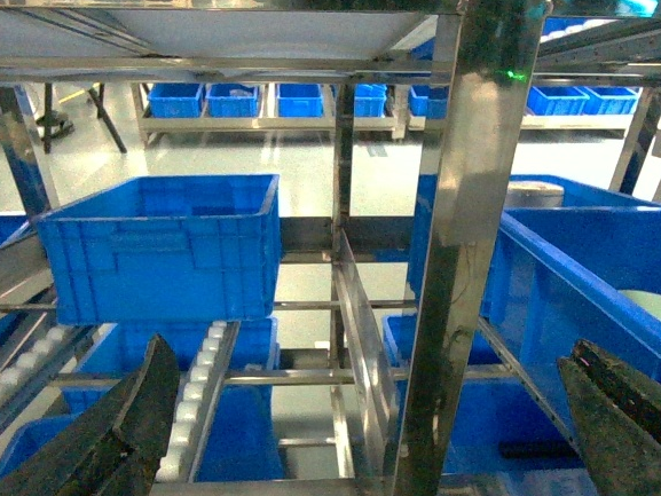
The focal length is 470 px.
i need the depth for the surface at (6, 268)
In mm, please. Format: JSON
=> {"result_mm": 884}
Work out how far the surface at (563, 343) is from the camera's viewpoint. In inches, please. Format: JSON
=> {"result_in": 18}
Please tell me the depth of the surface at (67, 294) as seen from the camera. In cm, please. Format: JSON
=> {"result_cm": 66}
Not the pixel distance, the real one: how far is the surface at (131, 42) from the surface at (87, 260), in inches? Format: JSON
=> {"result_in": 15}
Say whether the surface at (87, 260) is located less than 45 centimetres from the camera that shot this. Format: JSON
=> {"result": false}
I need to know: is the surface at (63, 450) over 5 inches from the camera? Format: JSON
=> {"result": false}
